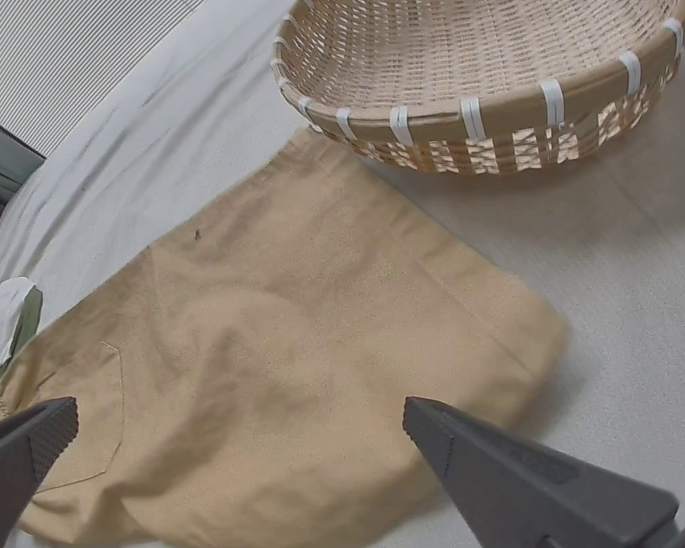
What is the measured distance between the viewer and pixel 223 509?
0.578 ft

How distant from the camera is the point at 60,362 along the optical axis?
28.3cm

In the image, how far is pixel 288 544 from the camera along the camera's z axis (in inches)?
6.56

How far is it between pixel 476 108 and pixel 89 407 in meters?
0.345

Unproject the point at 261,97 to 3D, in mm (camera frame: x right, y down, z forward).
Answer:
(-83, -197, 356)

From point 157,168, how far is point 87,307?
210 mm

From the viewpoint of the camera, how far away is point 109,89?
3.090ft

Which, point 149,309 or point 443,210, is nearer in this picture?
point 443,210

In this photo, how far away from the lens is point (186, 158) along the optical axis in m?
0.378

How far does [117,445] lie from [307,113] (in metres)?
0.268

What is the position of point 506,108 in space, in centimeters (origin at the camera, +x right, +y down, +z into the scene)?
(6.5, -5.9, 12.4)

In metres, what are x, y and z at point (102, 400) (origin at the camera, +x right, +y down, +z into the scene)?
(-0.196, 0.116, 0.248)

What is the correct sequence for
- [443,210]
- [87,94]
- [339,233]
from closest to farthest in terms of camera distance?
[443,210]
[339,233]
[87,94]

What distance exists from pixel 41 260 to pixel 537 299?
28.47 inches

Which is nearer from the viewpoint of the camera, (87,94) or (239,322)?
(239,322)

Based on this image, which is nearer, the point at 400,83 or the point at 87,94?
the point at 400,83

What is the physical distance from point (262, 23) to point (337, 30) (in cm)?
27.2

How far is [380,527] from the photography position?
156 mm

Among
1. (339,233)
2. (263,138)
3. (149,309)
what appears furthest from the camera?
(263,138)

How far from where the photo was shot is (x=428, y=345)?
182mm

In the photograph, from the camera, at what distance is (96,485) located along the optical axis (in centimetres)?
20.2

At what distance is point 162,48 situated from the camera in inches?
29.04

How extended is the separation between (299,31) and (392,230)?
0.181 meters
